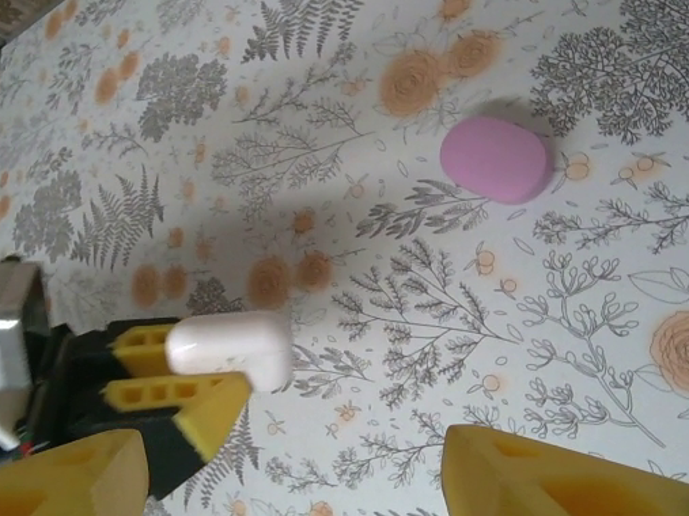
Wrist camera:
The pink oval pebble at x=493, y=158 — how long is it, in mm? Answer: Around 60 mm long.
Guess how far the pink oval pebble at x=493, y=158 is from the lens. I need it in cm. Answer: Estimated at 28.3 cm.
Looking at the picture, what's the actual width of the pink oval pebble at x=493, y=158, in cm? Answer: Maybe 4.1 cm.
